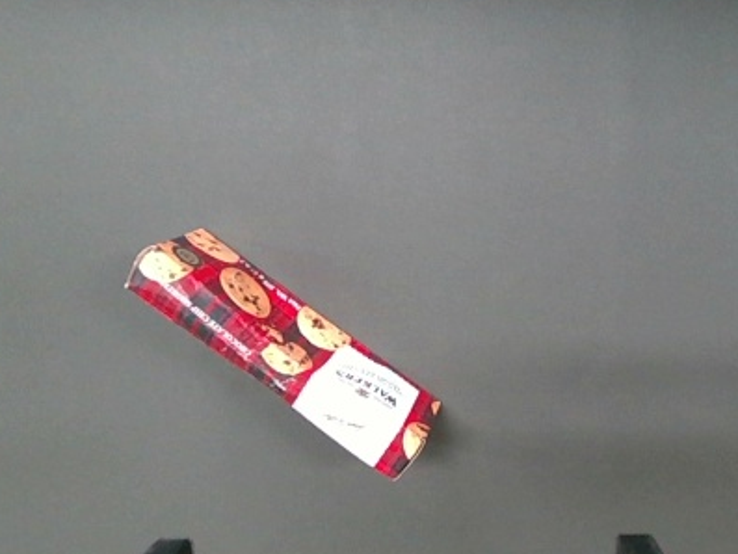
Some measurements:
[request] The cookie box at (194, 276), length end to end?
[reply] 23.5 centimetres
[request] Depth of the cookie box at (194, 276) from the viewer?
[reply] 48.8 centimetres
